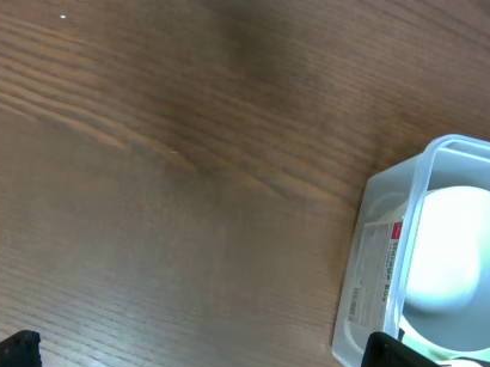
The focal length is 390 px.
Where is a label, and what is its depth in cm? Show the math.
Location: (380, 237)
Edge pixels: (363, 326), (383, 222)
Span in pixels = √((383 − 363)² + (326 − 222)²) = 106 px
Physical span ≈ 7.6 cm
Depth = focal length × physical span / span in pixels = 390 × 7.6 / 106 = 28.0 cm
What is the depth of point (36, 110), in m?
0.320
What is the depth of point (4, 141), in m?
0.316
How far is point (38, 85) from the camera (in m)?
0.321
